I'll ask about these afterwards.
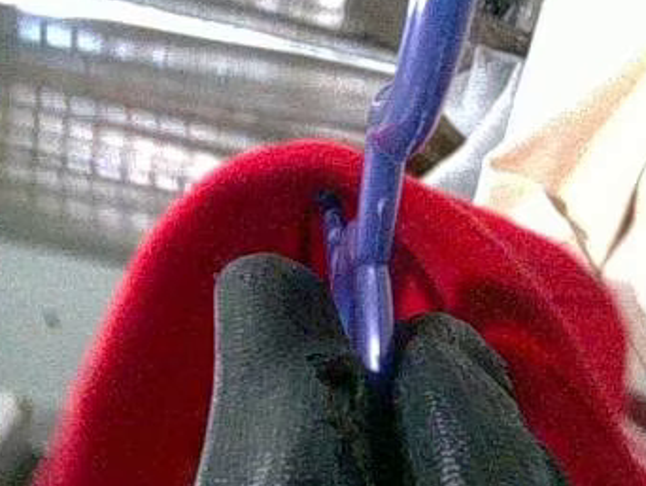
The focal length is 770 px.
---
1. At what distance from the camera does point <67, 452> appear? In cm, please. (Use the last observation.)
10 centimetres
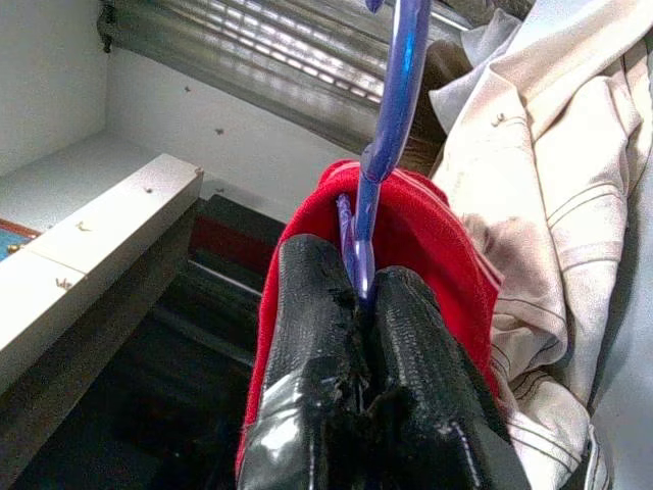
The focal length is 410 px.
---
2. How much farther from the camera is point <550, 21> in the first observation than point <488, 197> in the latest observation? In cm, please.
33 centimetres
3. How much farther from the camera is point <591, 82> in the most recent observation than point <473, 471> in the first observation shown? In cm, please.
20 centimetres
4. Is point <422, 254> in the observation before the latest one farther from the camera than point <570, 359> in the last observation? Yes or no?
No
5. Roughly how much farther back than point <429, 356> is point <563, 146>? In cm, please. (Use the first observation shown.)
26 centimetres
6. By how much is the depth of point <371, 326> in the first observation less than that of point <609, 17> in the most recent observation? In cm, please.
19 centimetres
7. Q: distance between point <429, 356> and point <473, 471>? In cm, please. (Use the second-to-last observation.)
2 centimetres
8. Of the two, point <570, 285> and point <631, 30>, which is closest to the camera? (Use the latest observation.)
Point <570, 285>
